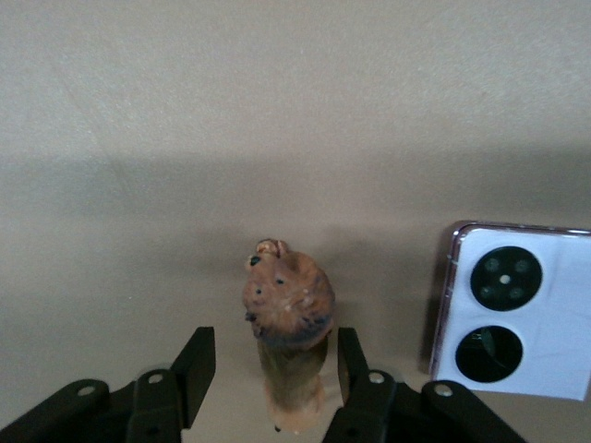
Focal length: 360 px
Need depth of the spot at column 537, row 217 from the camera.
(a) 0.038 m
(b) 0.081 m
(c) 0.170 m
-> c
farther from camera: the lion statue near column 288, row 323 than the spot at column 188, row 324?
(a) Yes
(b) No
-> b
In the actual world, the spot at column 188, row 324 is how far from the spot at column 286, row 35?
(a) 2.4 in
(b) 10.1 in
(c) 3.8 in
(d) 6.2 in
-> d
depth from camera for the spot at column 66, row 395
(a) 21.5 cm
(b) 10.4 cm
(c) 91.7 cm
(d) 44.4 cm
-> b
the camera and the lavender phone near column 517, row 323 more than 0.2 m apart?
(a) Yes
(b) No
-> b
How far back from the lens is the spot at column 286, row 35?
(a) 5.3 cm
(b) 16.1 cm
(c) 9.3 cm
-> b
